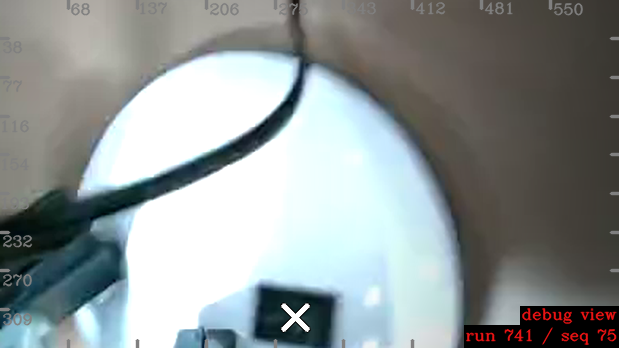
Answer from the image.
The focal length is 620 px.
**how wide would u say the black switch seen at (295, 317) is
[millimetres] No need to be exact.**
23 millimeters

